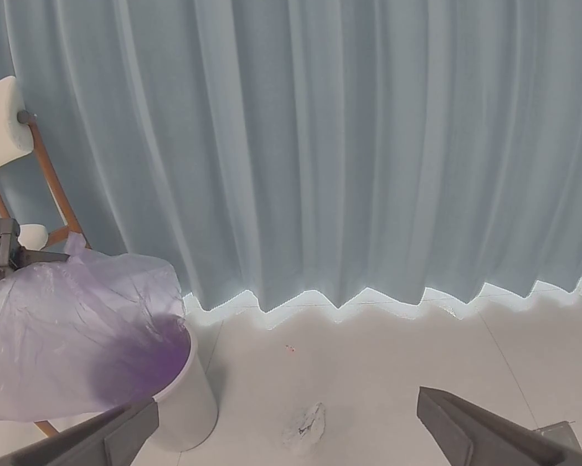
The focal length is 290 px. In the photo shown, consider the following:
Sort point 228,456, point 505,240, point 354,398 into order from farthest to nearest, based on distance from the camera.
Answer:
point 505,240 > point 354,398 > point 228,456

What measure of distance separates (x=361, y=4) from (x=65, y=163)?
0.82m

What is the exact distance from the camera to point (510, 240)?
730 millimetres

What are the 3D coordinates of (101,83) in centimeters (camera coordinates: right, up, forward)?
(-45.2, 36.9, 57.4)

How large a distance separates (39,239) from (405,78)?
88.5 cm

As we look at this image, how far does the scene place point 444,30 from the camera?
1.579 ft

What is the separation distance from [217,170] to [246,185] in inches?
3.46

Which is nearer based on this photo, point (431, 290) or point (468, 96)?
point (468, 96)

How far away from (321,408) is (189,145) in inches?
27.01

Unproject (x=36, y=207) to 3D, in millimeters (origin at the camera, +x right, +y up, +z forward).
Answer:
(-771, 95, 690)

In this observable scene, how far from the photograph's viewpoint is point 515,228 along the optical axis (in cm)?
70.8

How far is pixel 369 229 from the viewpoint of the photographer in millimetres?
742

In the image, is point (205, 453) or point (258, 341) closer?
point (205, 453)

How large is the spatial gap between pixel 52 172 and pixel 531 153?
1210 mm

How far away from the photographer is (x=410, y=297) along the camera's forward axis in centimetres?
83.2

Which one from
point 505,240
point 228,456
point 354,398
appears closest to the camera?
point 228,456

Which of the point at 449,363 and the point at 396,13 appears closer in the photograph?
the point at 396,13

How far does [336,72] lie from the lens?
0.55 m

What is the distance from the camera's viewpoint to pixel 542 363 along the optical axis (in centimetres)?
58.7

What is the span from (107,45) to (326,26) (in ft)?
1.66

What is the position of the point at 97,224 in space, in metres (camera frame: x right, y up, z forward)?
(-0.549, 0.035, 0.721)

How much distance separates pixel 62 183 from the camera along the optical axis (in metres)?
0.69

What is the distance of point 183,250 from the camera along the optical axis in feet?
2.56
